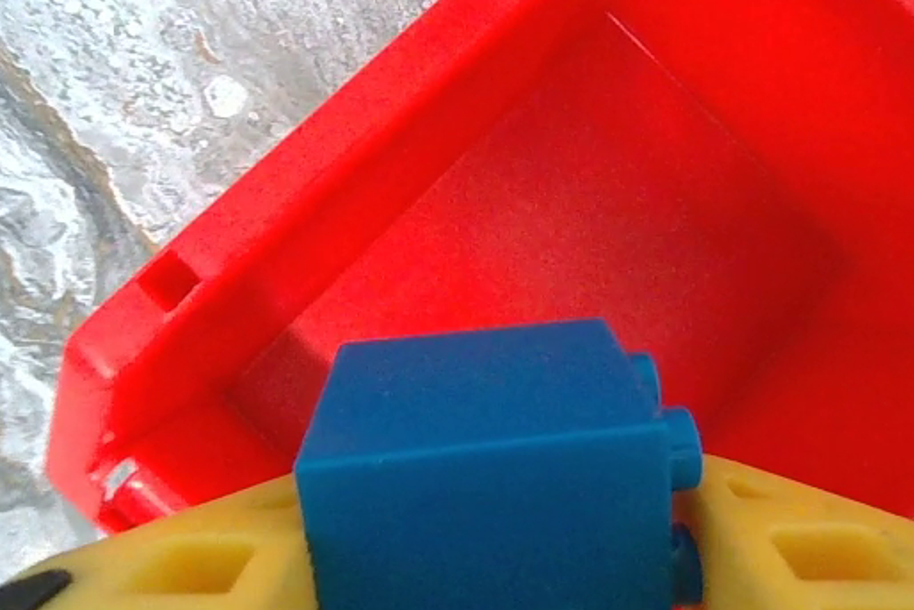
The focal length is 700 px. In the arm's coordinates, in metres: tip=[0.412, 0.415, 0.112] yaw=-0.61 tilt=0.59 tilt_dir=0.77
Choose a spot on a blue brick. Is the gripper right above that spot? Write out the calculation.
Blue brick: at (488, 489)
Going straight down, the gripper lands at: (515, 494)
Error right in the picture ≈ -0.005 m
Error up in the picture ≈ 0.005 m
Picture right, in the arm's axes = (cos(yaw), sin(yaw)) = (cos(-0.61), sin(-0.61)) = (0.820, -0.573)
Picture up, in the arm's axes = (-sin(yaw), cos(yaw)) = (0.573, 0.820)
Move = error right × picture right + error up × picture up = -0.005 × (0.820, -0.573) + 0.005 × (0.573, 0.820) = (-0.001, 0.007) m
Target = tip + move = (0.412, 0.415) + (-0.001, 0.007) = (0.411, 0.422) m
Length of the move = √((-0.001)² + 0.007²) = 0.007 m
Lined up (within 0.02 m)? 0.007 < 0.02, so yes
